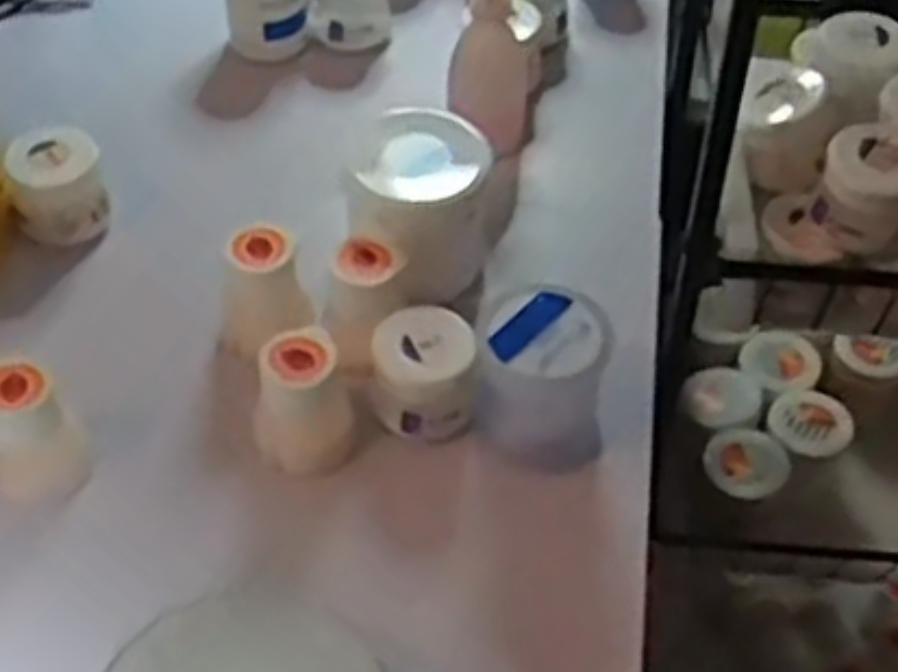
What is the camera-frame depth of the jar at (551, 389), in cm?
66.4
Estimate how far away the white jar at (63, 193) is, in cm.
76.4
